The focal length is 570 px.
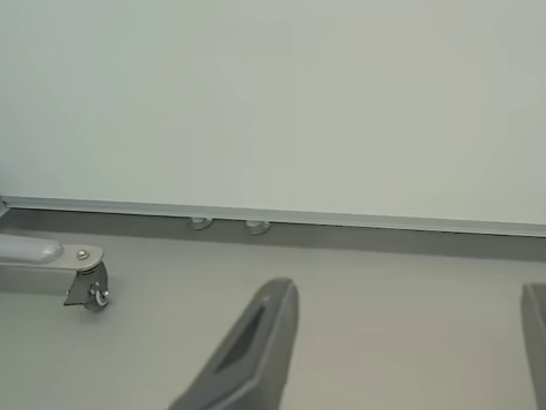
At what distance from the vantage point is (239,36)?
672 mm

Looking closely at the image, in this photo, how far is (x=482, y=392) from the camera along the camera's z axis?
580 mm

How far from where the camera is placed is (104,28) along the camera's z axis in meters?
0.721

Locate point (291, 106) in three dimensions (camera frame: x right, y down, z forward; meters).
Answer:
(0.024, -0.117, 0.701)

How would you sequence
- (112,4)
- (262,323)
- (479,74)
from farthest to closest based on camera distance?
(112,4) > (479,74) > (262,323)

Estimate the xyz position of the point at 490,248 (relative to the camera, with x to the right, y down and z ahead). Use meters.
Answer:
(0.311, 0.061, 0.771)

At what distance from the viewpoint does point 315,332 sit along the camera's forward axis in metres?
0.701

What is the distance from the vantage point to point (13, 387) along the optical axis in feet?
2.365

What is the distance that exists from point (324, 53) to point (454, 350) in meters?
0.374

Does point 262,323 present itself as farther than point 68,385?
No

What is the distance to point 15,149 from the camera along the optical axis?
87.2 centimetres

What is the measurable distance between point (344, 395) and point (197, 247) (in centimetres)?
36.3

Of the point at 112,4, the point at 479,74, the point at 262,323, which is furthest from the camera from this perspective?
the point at 112,4

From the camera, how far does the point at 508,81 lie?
599mm

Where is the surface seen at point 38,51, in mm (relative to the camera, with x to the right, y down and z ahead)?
(-279, -184, 767)

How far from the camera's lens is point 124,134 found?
2.623 ft

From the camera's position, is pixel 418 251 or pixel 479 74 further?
pixel 418 251

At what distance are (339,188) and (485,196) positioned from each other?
7.48 inches

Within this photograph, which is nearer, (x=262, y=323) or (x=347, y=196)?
(x=262, y=323)

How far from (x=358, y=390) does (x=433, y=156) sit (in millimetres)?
295

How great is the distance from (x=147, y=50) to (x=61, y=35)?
107mm

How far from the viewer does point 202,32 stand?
683mm

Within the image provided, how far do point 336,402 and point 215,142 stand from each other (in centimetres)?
36.3
